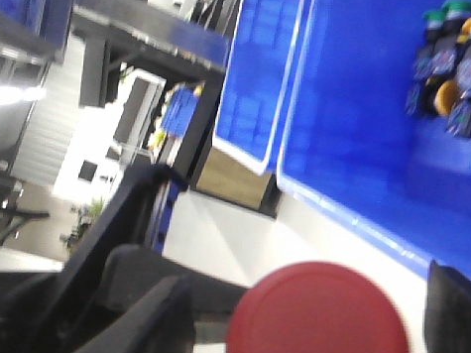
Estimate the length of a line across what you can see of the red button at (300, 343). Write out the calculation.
Actual size ~ 3.6 cm
Endpoints: (227, 343), (407, 343)
Apparent size = 407 - 227 = 180 px
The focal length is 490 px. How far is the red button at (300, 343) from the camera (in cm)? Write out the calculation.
Distance = focal length * actual size / apparent size = 490 * 3.6 / 180 = 9.8 cm
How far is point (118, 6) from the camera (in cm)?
93.2
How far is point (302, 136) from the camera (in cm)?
54.5
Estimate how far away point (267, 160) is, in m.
0.603
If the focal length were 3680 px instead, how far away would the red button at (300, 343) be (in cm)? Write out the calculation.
Distance = focal length * actual size / apparent size = 3680 * 3.6 / 180 = 73.6 cm
